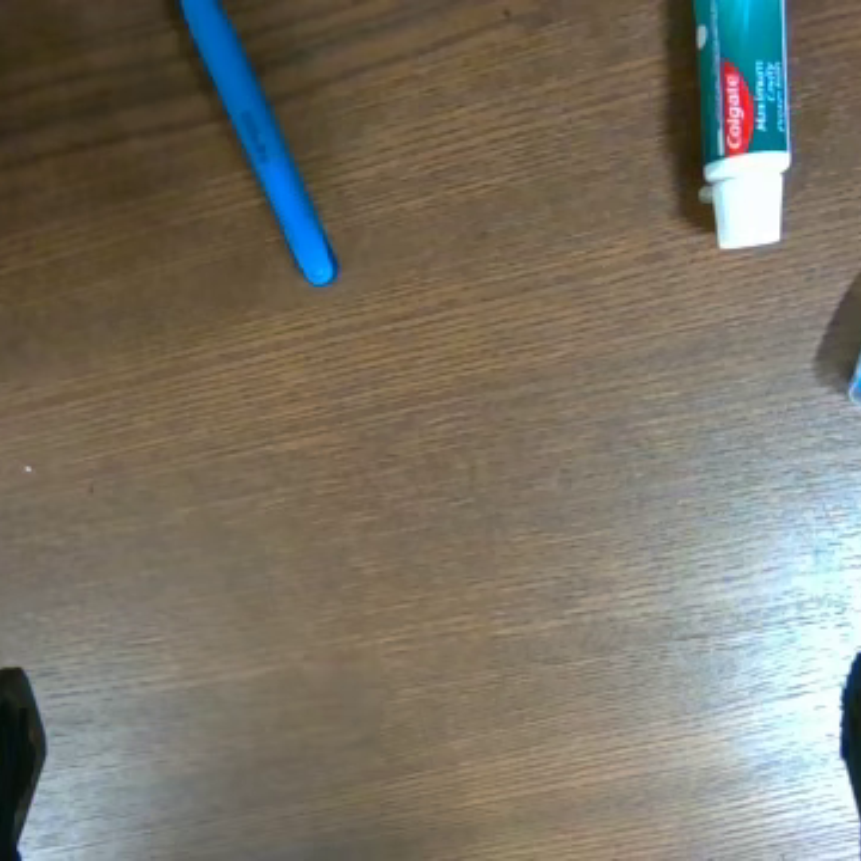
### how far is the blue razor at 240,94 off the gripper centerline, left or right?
Maybe 2.0 inches to the left.

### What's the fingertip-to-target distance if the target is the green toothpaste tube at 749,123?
Looks like 7.1 inches.

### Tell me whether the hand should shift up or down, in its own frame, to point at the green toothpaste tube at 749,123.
It's up in the gripper's frame.

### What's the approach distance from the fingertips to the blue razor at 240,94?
About 6.7 inches, forward only.

